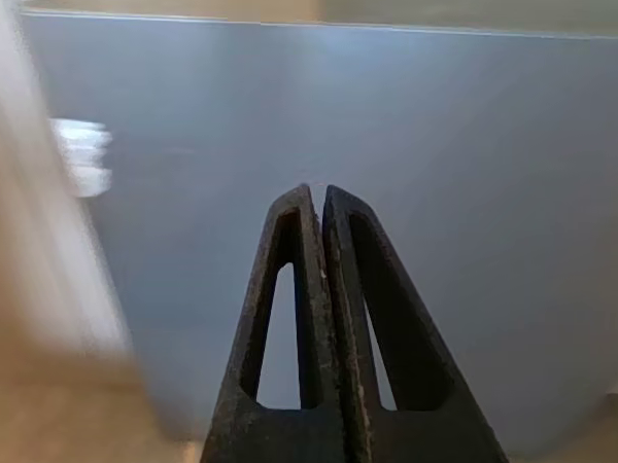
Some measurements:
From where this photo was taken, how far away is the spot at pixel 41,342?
Approximately 97.8 centimetres.
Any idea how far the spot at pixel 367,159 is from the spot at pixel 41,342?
Approximately 66.7 centimetres.
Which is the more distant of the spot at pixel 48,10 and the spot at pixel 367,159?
The spot at pixel 367,159.
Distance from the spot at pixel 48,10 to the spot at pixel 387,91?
Approximately 24.5 centimetres.
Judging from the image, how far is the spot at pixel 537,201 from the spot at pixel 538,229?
Approximately 3.9 centimetres.
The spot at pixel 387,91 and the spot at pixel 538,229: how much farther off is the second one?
Approximately 11.5 centimetres.
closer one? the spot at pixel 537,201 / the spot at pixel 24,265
The spot at pixel 537,201.
